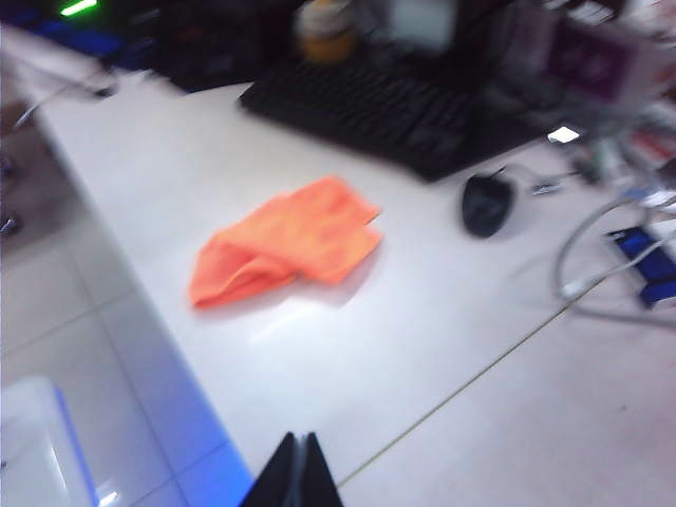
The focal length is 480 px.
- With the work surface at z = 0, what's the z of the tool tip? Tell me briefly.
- To bring its tips level with the work surface, the hand must descend 32.3 centimeters.
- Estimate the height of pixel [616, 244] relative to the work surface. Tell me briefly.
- Relative to the work surface, the height of pixel [616, 244] is 1.9 centimeters.
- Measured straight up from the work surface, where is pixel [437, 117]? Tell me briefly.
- Measured up from the work surface, pixel [437, 117] is at 5.0 centimeters.
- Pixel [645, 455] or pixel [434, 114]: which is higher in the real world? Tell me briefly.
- The one that's higher is pixel [434, 114].
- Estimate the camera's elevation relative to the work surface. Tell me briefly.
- The lens's height over the work surface is 41.8 centimeters.
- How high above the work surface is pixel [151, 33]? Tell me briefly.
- Pixel [151, 33] is 29.6 centimeters above the work surface.
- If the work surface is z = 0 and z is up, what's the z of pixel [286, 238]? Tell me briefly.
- Measured up from the work surface, pixel [286, 238] is at 3.1 centimeters.
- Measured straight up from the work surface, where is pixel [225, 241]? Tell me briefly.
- Pixel [225, 241] is 4.1 centimeters above the work surface.
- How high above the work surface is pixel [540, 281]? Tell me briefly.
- Measured up from the work surface, pixel [540, 281] is at 0.0 centimeters.
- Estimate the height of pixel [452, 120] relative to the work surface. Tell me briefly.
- Relative to the work surface, the height of pixel [452, 120] is 5.1 centimeters.
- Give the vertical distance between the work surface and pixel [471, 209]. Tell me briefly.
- Pixel [471, 209] is 2.5 centimeters above the work surface.
